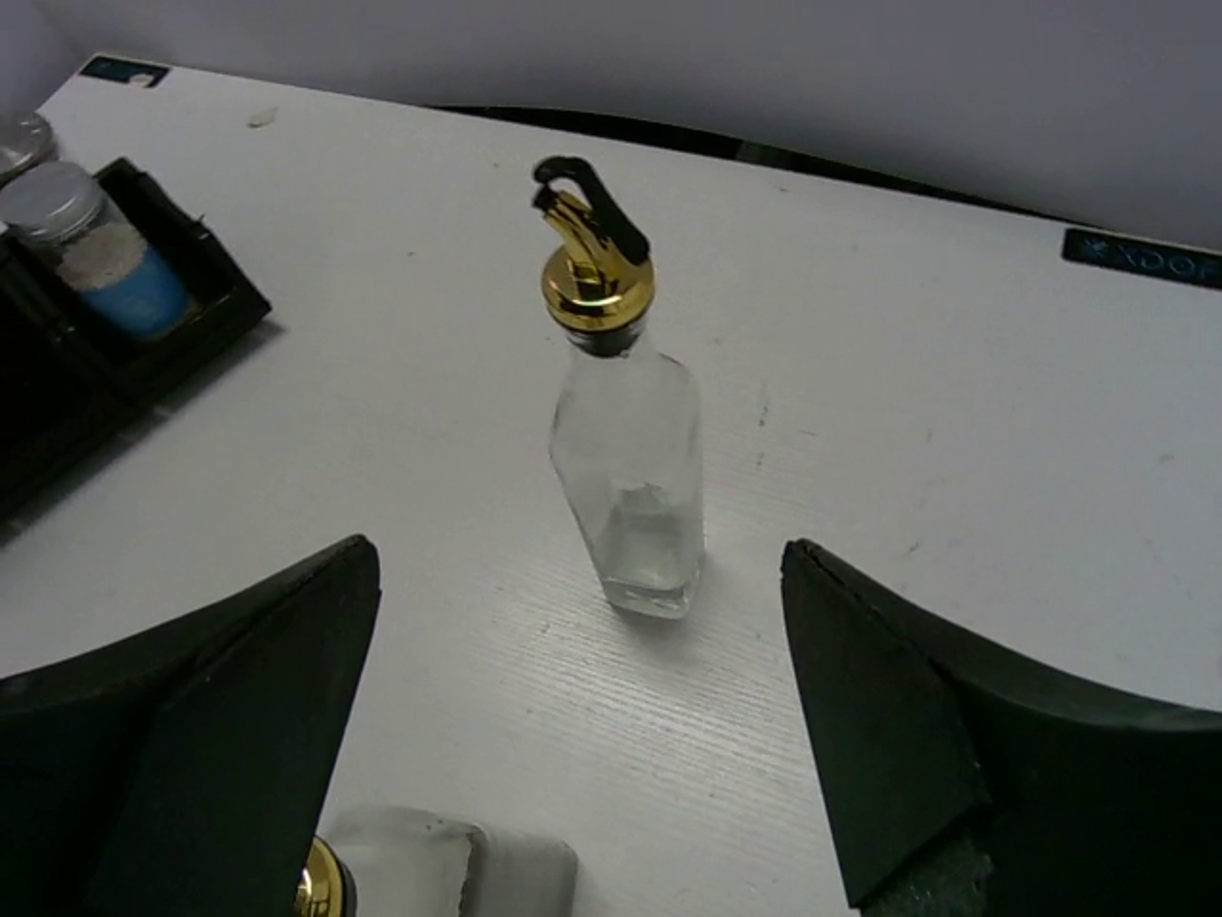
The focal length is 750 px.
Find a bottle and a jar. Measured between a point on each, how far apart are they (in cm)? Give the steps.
Bottle: at (625, 428), depth ≈ 28.1 cm
Jar: at (58, 209), depth ≈ 45.4 cm
Offset in the image plane ≈ 37.4 cm
Depth offset = 45.4 − 28.1 = 17.3 cm
Distance = √(offset in the image plane² + depth offset²) = √(37.4² + 17.3²) = 41.2 cm
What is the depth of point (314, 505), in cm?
50.9
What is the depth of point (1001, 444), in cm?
47.1
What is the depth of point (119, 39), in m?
0.786
